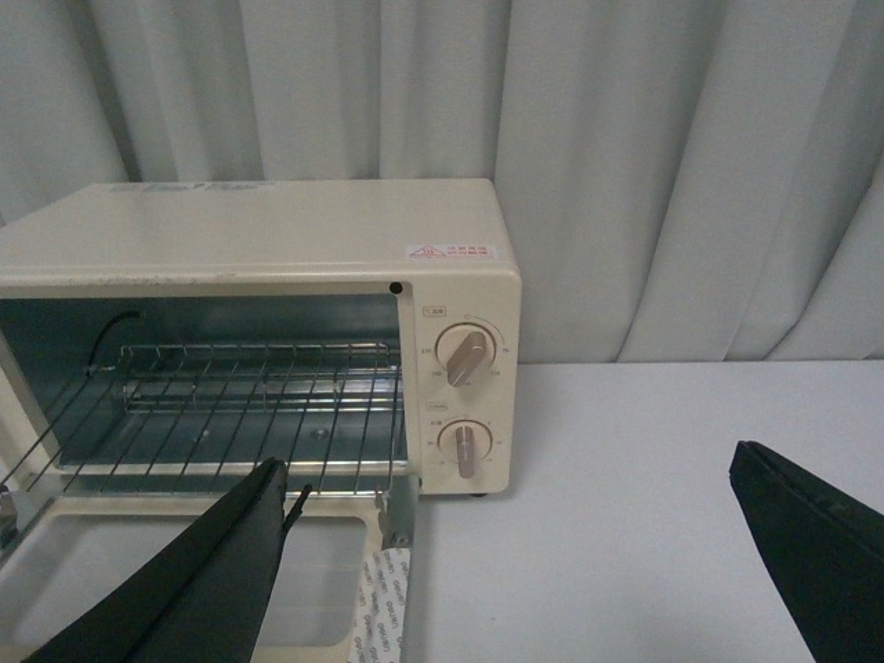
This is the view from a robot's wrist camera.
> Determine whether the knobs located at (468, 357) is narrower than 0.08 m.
yes
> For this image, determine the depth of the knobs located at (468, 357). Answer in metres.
0.326
